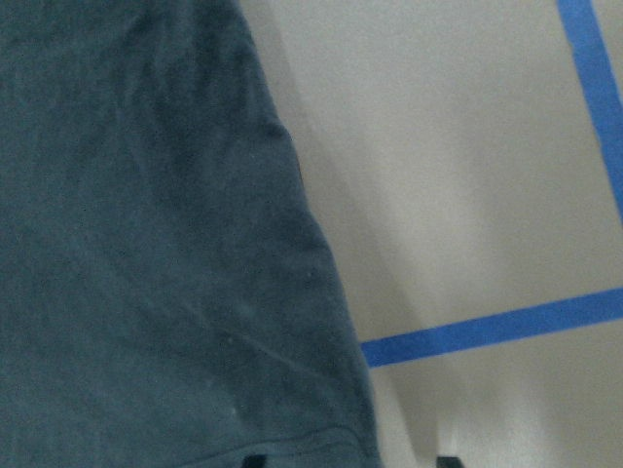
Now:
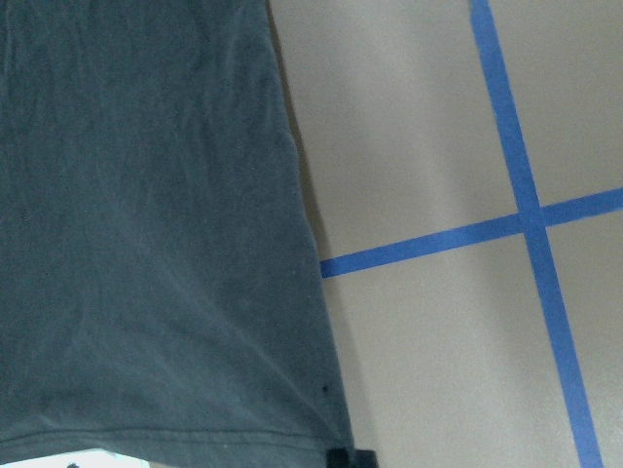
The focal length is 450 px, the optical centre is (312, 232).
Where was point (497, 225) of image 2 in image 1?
[609, 305]
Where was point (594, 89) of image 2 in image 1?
out of view
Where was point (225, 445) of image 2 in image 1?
out of view
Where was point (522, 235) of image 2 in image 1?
out of view
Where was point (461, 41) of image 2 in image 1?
[543, 31]
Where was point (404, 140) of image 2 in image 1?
[458, 176]
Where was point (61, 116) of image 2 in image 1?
out of view
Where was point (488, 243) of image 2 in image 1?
[594, 332]
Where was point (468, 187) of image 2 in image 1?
[560, 246]
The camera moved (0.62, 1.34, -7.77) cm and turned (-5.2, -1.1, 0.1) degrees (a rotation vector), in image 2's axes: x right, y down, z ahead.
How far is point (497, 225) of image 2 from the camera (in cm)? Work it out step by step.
Same point in image 1: (609, 305)
Lens distortion: small
Without the rotation = (609, 305) rotated by (5.2, 1.1, -0.1) degrees = (618, 264)
Disparity in x = 618 - 497 = 121 px
Pixels from centre = 618 - 312 = 306 px
Depth = (focal length × move right - pixels from centre × move ahead) / disparity = (450 × 0.62 - 306 × (-7.77)) / 121 = (279 - (-2377.62)) / 121 = 2656.62 / 121 = 22.0 cm
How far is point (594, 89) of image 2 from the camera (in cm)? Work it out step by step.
Same point in image 1: out of view, so can't triangulate
Estimated depth ≈ 20.3 cm
